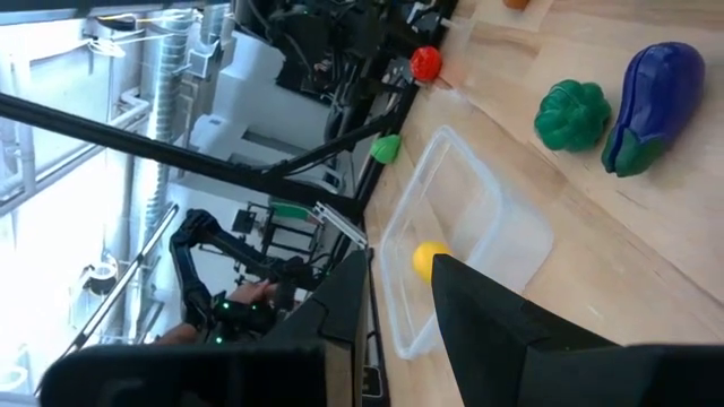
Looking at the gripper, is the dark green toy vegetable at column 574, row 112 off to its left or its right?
Confirmed: right.
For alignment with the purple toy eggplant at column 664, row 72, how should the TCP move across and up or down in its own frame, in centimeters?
The in-plane displacement from the gripper axis to the purple toy eggplant at column 664, row 72 amounts to 15.3 cm right and 5.4 cm up.
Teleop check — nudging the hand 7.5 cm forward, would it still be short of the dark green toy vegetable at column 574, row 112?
yes
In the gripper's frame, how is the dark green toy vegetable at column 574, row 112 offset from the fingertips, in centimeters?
Move the gripper 13.4 cm right, 2.9 cm up and 15.5 cm forward.
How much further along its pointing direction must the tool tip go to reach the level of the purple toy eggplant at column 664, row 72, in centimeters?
Approx. 11.1 cm.
